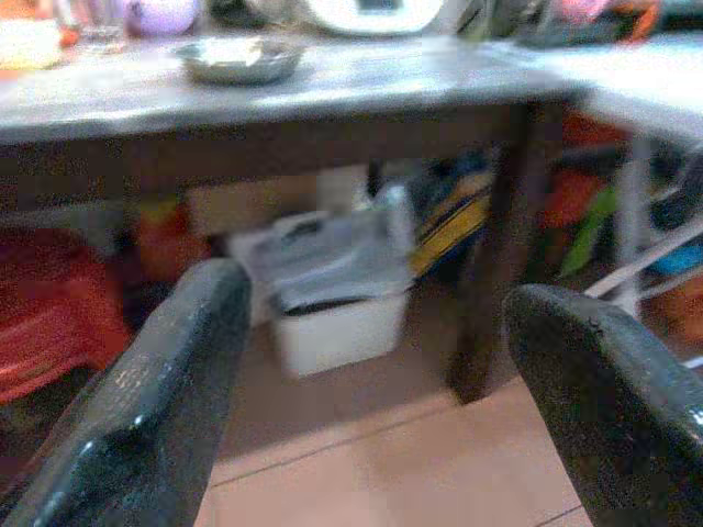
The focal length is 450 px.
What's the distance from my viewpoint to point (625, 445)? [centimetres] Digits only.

6.5

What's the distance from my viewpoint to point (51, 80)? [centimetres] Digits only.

54.8

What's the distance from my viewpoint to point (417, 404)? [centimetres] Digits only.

101.5

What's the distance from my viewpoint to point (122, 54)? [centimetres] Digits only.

69.7

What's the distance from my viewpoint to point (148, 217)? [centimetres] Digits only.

100.3

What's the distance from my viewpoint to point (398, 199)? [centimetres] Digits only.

119.6

